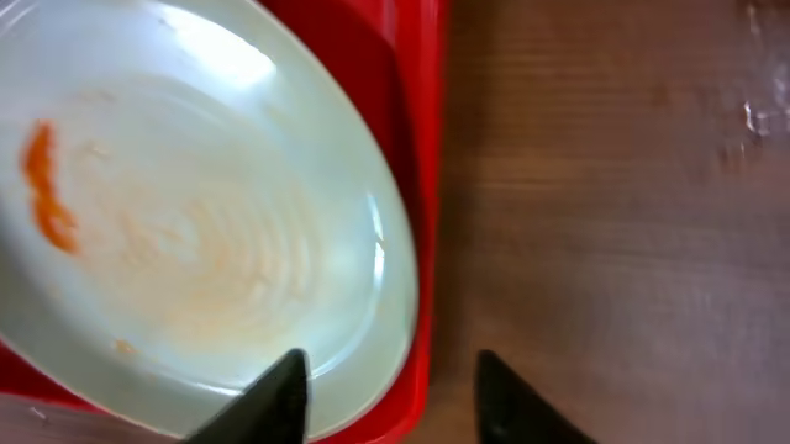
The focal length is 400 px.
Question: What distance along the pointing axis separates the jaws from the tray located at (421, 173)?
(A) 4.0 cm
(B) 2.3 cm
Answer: (A) 4.0 cm

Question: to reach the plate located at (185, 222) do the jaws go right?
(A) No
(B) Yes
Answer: (A) No

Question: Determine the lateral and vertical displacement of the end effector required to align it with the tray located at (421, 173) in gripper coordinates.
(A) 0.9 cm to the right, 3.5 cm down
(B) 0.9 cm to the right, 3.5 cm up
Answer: (B) 0.9 cm to the right, 3.5 cm up

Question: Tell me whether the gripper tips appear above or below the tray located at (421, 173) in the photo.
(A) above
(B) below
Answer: (B) below

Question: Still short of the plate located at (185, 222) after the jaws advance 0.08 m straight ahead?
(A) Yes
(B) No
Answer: (B) No

